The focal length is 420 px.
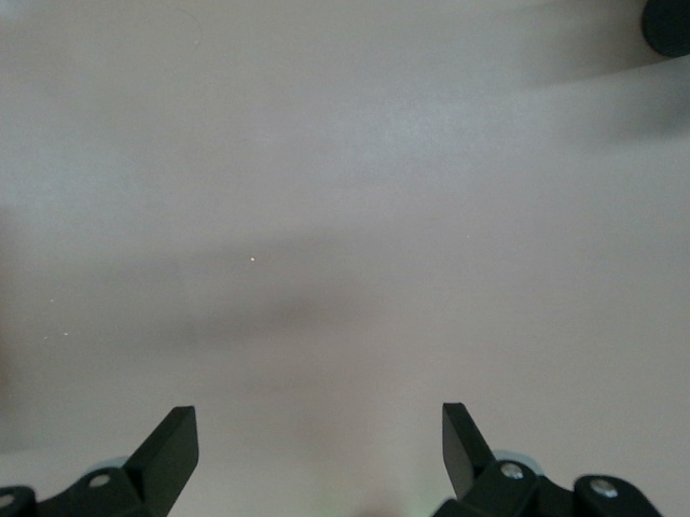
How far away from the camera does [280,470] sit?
664mm

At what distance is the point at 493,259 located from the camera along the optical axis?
0.595 metres

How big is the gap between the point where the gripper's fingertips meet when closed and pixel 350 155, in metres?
0.456

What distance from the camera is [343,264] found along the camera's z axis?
1.968 ft

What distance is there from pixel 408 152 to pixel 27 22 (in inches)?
20.91

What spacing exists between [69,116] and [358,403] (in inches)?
22.90

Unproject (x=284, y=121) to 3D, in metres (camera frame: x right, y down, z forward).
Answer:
(-0.086, -0.189, 0.564)

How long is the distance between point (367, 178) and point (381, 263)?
0.122m

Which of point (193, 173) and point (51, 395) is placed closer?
point (193, 173)

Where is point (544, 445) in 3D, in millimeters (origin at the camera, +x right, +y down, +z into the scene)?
(309, 291, 649)

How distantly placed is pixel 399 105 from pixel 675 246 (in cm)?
44.0

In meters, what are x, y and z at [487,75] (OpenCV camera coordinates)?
(0.186, -0.245, 0.549)

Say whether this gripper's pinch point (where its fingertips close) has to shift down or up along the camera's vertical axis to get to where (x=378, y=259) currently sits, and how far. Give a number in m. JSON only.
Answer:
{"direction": "up", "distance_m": 0.061}

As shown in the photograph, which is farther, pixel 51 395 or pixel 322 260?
pixel 51 395

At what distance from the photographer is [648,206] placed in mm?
577

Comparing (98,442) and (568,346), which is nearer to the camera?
(568,346)

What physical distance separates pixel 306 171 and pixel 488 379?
41.0 centimetres

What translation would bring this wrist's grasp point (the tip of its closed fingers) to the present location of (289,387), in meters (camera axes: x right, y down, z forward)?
(-0.078, 0.134, 0.473)

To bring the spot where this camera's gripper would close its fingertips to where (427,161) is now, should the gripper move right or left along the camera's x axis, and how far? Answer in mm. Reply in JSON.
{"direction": "right", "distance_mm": 120}

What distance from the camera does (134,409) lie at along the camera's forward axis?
64.8cm

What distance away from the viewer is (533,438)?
2.123ft

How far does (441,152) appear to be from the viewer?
56.9 cm

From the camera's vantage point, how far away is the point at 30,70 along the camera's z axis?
1.828ft

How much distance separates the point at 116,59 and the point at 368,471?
704 mm

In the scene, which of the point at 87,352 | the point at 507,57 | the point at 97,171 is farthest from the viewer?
the point at 87,352

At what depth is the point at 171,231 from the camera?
59.5cm

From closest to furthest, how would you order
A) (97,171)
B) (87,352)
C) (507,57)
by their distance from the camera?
(507,57) < (97,171) < (87,352)
